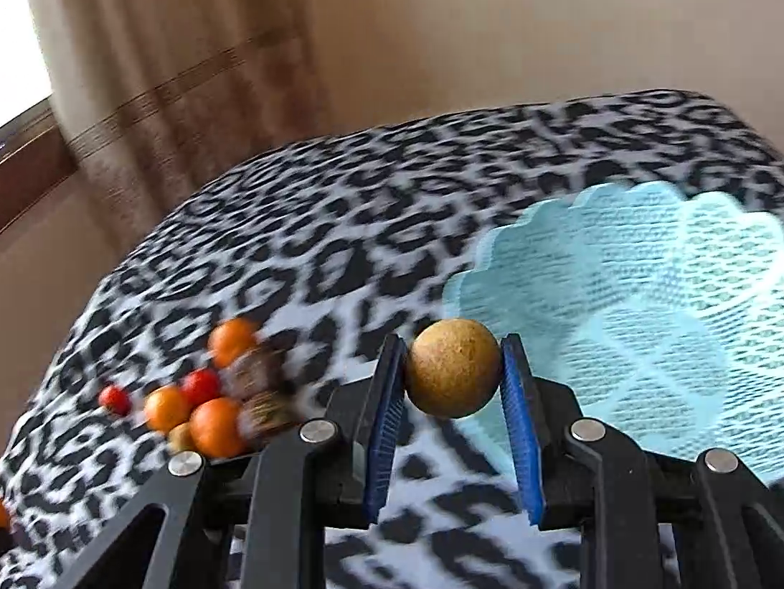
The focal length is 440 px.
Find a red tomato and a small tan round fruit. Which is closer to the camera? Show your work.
Red tomato: at (200, 384), depth ~ 27.0 cm
Small tan round fruit: at (455, 358), depth ~ 10.9 cm
Depths: 10.9 < 27.0
Closer: small tan round fruit
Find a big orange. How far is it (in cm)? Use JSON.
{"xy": [216, 437], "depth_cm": 22.6}
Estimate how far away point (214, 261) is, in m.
0.422
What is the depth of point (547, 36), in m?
1.110
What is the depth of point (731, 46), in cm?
94.9
